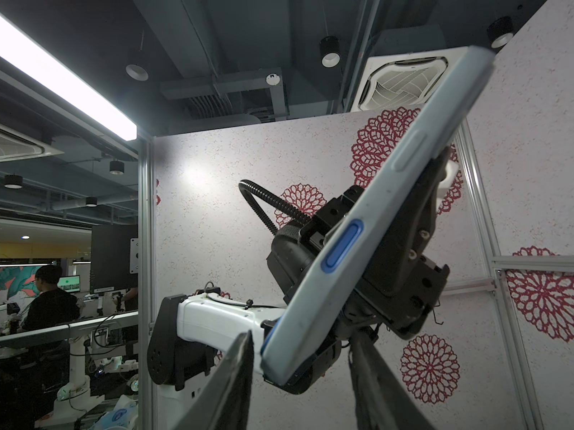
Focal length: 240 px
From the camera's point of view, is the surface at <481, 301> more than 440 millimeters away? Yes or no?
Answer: yes
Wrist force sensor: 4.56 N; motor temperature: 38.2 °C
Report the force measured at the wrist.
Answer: 4.56 N
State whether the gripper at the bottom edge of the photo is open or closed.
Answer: The gripper is open, with its two dark fingers apart.
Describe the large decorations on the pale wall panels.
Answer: Red lacy circular flower patterns
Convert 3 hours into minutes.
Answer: 180 minutes
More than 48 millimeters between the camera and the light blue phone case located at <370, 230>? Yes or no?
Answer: yes
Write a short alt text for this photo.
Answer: Robot arm holding up a pale phone-like slab
